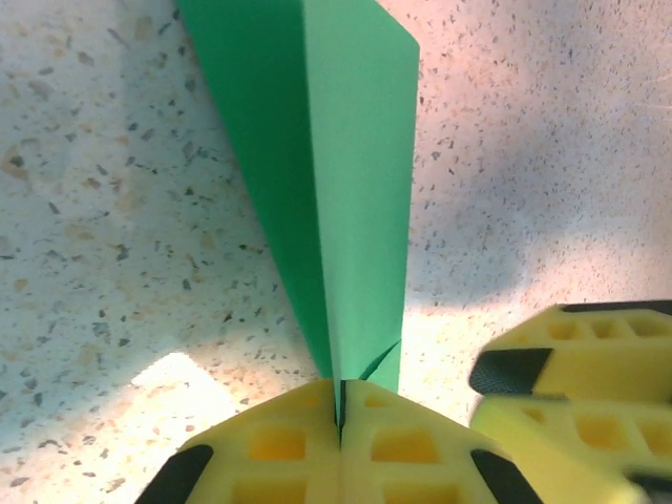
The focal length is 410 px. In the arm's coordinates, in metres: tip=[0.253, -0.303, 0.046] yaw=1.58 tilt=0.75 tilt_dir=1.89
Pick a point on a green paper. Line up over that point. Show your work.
Green paper: at (311, 78)
Going straight down, the gripper lands at: (260, 344)
Offset right in the image: about 0.016 m
Offset up in the image: about 0.073 m
Image right, in the arm's axes = (cos(yaw), sin(yaw)) = (cos(1.58), sin(1.58)) = (-0.009, 1.000)
Image up, in the arm's axes = (-sin(yaw), cos(yaw)) = (-1.000, -0.009)
Move = offset right * image right + offset up * image up = 0.016 * (-0.009, 1.000) + 0.073 * (-1.000, -0.009) = (-0.073, 0.015) m
Target = tip + move = (0.253, -0.303) + (-0.073, 0.015) = (0.180, -0.288) m
Length of the move = sqrt((-0.073)^2 + 0.015^2) = 0.075 m
Lined up to begin with (within 0.02 m)? 0.075 >= 0.02, so no
